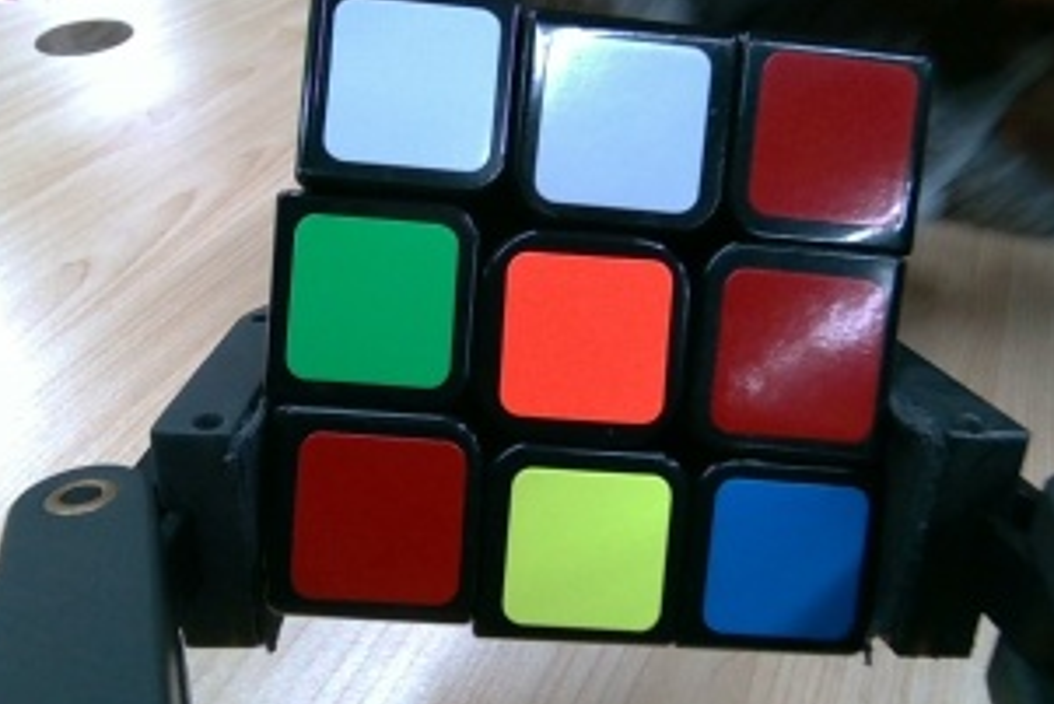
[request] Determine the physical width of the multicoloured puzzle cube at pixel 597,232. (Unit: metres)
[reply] 0.061
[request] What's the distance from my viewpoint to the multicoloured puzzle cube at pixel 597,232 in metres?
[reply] 0.075
